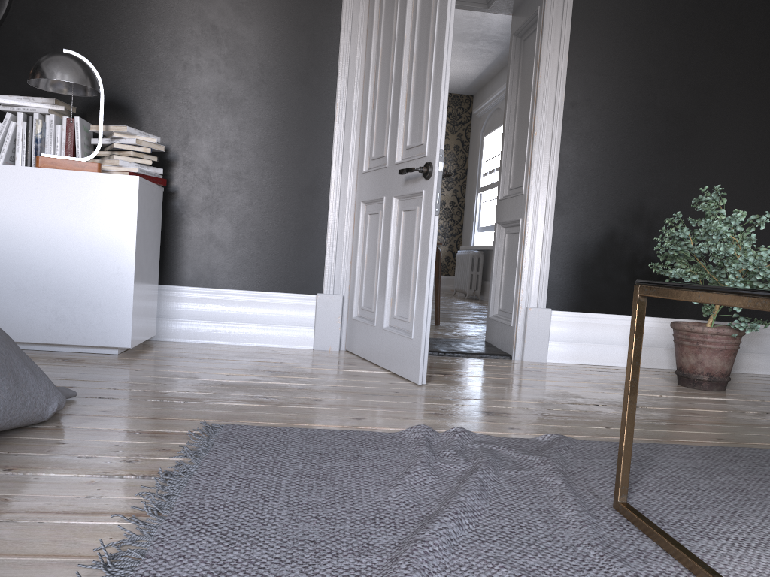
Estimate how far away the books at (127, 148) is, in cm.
358.7
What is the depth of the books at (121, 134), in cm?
356.7
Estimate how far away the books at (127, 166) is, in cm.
358.5
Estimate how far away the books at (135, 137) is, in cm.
360.9
